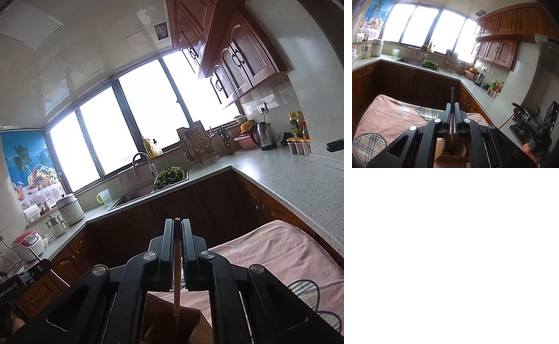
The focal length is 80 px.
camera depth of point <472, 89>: 1.073 metres
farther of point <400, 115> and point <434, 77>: point <434, 77>
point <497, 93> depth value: 1.003 metres
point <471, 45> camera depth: 1.785 metres
